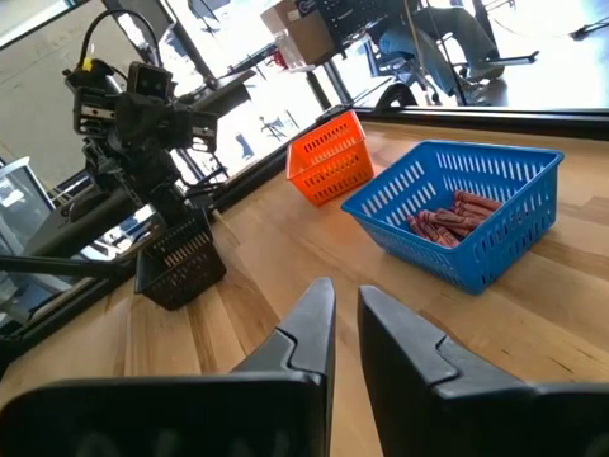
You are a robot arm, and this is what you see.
| side offset the black basket seen at column 179, row 265 | Left 175 mm. |
| fingertip plane to the black basket seen at column 179, row 265 | 347 mm. |
| TCP to the orange basket seen at column 329, row 166 along tool axis | 415 mm. |
